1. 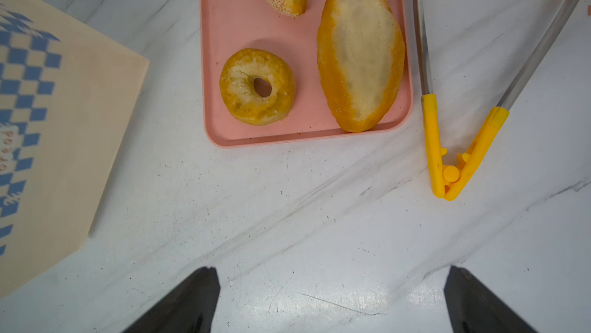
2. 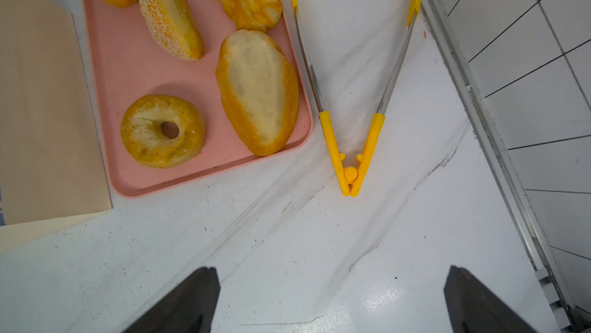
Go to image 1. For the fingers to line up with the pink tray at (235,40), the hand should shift 14 cm left.
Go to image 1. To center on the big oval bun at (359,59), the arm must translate right.
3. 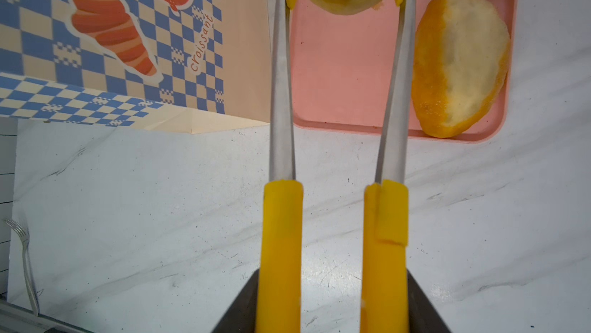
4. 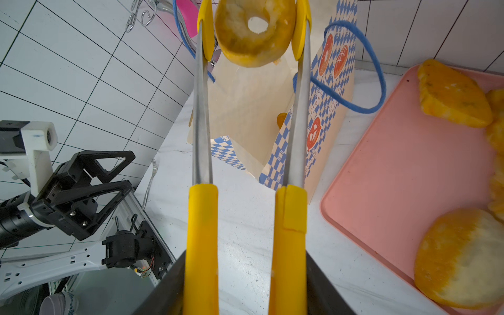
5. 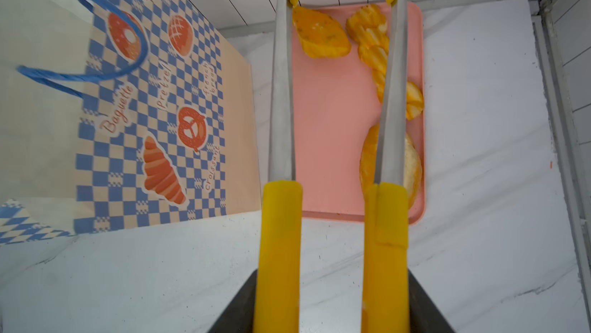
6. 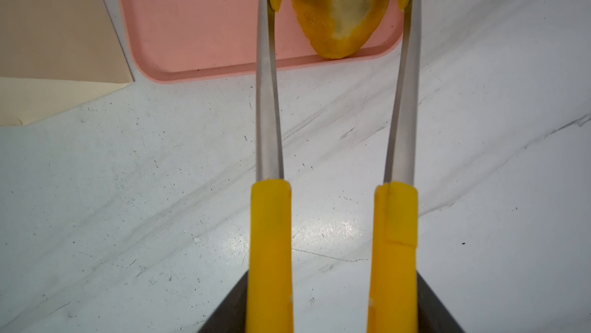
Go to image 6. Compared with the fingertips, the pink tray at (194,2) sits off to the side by 13 cm left.
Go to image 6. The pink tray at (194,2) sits 23 cm from the camera.
